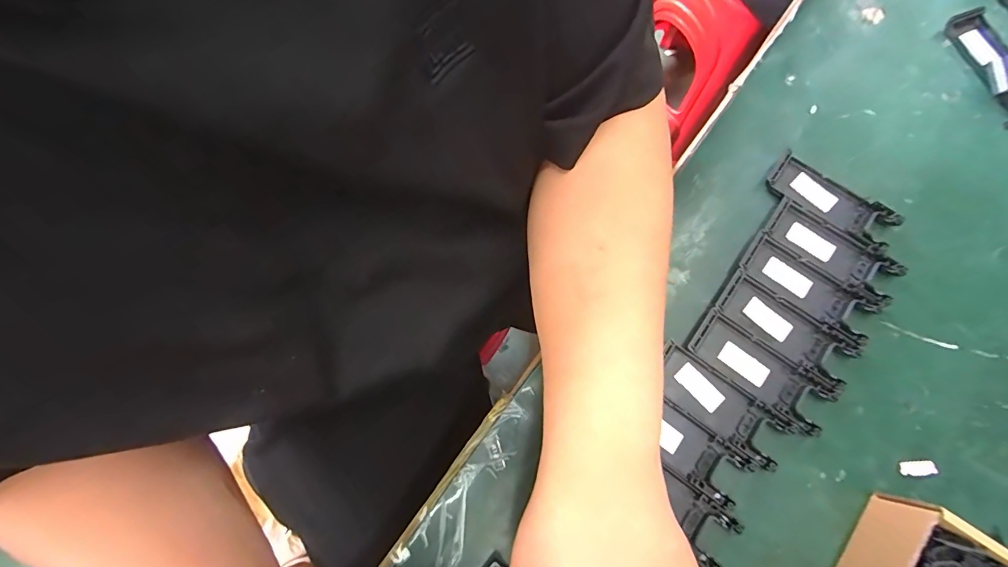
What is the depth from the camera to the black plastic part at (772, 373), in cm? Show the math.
Opposite edges: (687, 345), (821, 430)
Physical span across the view ≈ 11.5 cm
Span in pixels = √((821 - 687)² + (430 - 345)²) = 159 px
Focal length ≈ 420 px
Distance = focal length × physical span / span in pixels = 420 × 11.5 / 159 = 30.4 cm
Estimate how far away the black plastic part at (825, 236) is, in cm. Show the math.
Opposite edges: (776, 207), (901, 276)
Physical span across the view ≈ 11.2 cm
Span in pixels = √((901 - 776)² + (276 - 207)²) = 143 px
Distance = focal length × physical span / span in pixels = 420 × 11.2 / 143 = 32.9 cm
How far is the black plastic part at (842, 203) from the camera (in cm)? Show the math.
Opposite edges: (779, 160), (896, 226)
Physical span across the view ≈ 10.9 cm
Span in pixels = √((896 - 779)² + (226 - 160)²) = 134 px
Distance = focal length × physical span / span in pixels = 420 × 10.9 / 134 = 34.2 cm
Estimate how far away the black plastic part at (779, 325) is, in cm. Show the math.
Opposite edges: (714, 306), (844, 382)
Physical span across the view ≈ 11.2 cm
Span in pixels = √((844 - 714)² + (382 - 306)²) = 151 px
Distance = focal length × physical span / span in pixels = 420 × 11.2 / 151 = 31.2 cm
